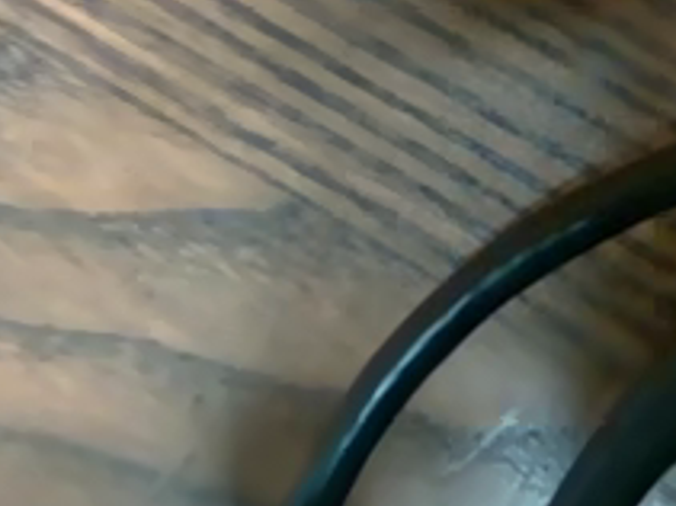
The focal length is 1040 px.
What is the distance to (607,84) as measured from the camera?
9.1 cm

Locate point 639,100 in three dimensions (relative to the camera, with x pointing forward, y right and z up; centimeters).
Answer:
(9.0, 2.6, 1.3)

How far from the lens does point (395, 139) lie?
0.099 meters

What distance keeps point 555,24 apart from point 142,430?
0.061 metres

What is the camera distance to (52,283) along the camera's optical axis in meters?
0.115

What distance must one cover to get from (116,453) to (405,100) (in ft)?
0.167

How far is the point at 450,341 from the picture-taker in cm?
9.8

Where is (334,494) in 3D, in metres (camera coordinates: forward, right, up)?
(0.104, 0.000, -0.025)

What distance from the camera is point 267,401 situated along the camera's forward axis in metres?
0.109

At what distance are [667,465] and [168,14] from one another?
0.063 meters

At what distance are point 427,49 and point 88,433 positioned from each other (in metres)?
0.057

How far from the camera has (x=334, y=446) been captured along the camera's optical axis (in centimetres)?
10.3

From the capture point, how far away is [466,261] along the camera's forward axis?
3.88 inches

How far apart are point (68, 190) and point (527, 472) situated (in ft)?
0.180

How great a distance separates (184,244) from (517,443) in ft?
0.128

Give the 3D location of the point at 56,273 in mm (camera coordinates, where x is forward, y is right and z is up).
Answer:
(115, -29, -3)

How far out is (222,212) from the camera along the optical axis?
0.350ft

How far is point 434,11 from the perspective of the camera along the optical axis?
9.5 cm
